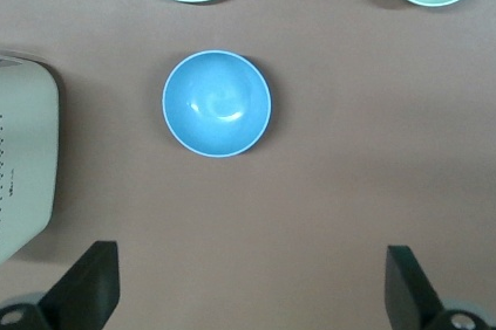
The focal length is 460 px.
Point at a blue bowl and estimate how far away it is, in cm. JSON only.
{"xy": [216, 94], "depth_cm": 60.1}
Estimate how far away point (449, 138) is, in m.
0.62
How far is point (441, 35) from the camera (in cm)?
59.8
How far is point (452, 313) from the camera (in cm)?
11.0
